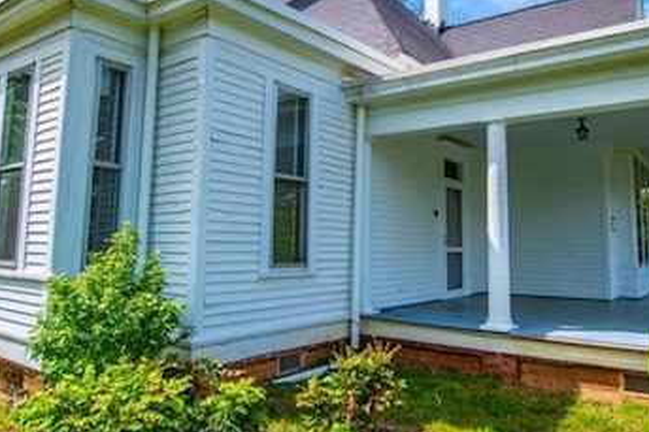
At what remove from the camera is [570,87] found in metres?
5.47

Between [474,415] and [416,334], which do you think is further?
[416,334]

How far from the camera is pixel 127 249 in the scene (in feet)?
15.1

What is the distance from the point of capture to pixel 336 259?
674 centimetres

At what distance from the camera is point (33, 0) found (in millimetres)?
5190

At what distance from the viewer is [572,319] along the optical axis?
673 centimetres

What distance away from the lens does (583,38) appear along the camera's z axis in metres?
5.09

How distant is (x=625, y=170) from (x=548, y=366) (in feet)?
17.5

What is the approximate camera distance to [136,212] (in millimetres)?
5559

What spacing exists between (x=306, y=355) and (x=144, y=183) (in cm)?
262

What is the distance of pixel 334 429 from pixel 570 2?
33.6 ft

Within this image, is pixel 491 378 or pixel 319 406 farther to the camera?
pixel 491 378

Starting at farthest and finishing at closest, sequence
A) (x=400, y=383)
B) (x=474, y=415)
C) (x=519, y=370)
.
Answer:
(x=519, y=370) > (x=474, y=415) > (x=400, y=383)

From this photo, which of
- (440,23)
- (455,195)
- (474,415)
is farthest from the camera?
(440,23)

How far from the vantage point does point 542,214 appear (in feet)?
31.2

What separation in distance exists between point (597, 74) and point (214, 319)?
449cm

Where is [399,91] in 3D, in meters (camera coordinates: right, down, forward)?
(0.92, -1.53, 6.53)

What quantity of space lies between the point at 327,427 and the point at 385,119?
4.13m

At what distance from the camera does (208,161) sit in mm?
5162

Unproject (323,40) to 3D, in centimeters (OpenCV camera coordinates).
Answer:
(0, -207, 626)

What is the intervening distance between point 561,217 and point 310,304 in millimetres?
5319

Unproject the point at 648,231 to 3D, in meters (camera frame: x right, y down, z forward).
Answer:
(6.84, 0.30, 11.25)
